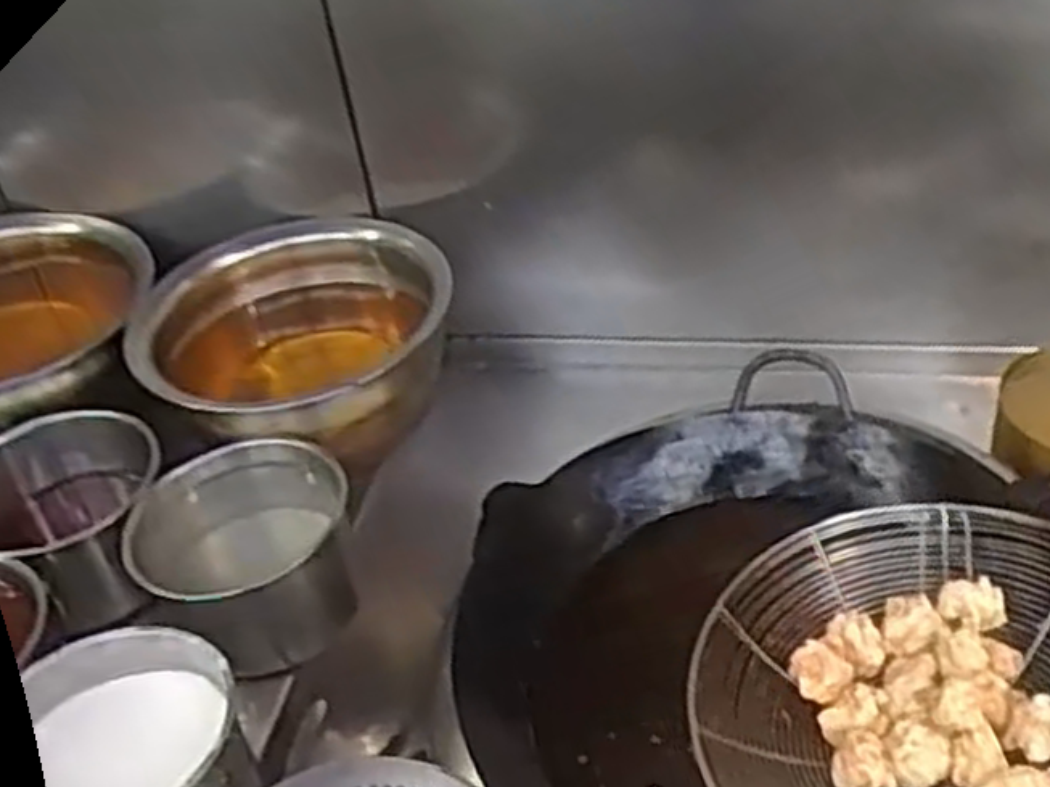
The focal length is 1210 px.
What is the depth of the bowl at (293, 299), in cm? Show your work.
Endpoints: (122, 349), (444, 349)
Real span ≈ 31.0 cm
Apparent span = 444 − 122 = 322 px
Depth = focal length × real span ÷ apparent span = 1210 × 31.0 ÷ 322 = 116.5 cm
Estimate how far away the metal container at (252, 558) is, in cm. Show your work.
Endpoints: (241, 440), (241, 678)
Real span ≈ 19.4 cm
Apparent span = 678 − 440 = 238 px
Depth = focal length × real span ÷ apparent span = 1210 × 19.4 ÷ 238 = 98.6 cm
